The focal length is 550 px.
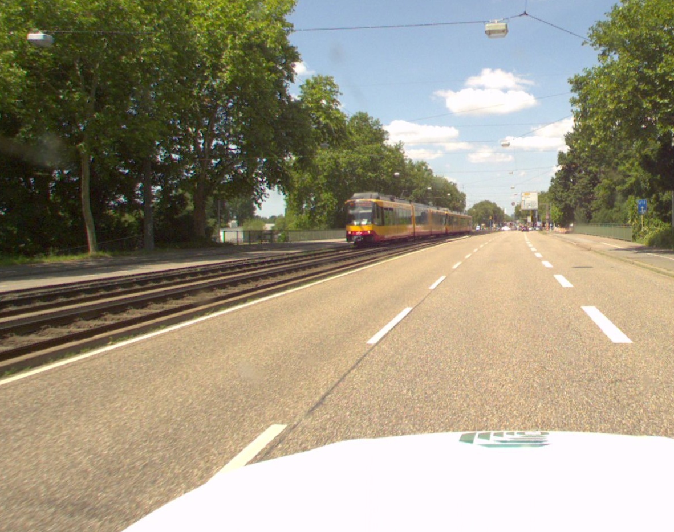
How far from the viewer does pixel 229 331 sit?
863 cm

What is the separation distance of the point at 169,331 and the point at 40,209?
34.4m

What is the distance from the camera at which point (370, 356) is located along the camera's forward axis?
260 inches

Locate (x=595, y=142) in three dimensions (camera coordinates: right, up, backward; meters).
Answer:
(10.52, 4.99, -20.61)

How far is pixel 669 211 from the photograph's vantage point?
32.8 metres

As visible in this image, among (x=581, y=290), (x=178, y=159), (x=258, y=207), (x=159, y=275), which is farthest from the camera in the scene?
(x=258, y=207)

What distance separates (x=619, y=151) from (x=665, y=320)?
206 feet

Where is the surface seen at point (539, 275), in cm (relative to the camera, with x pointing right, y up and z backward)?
(575, -31, -1497)

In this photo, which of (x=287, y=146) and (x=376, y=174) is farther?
(x=376, y=174)

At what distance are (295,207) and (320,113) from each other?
31130 millimetres

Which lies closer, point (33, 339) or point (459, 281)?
point (33, 339)

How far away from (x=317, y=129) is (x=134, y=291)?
35983mm

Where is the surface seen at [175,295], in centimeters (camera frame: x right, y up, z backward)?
(-346, -62, -1451)

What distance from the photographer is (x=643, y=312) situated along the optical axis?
824 cm

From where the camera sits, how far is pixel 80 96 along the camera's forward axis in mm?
29352

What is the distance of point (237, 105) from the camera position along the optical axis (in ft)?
124

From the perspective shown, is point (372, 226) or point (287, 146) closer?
point (372, 226)

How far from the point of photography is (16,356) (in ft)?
27.3

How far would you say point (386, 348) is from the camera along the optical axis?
6800 millimetres

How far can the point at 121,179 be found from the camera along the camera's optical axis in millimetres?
40462

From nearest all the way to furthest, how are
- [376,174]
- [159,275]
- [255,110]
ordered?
[159,275] → [255,110] → [376,174]

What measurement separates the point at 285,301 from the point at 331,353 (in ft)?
16.1

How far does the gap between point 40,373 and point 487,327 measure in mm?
5115
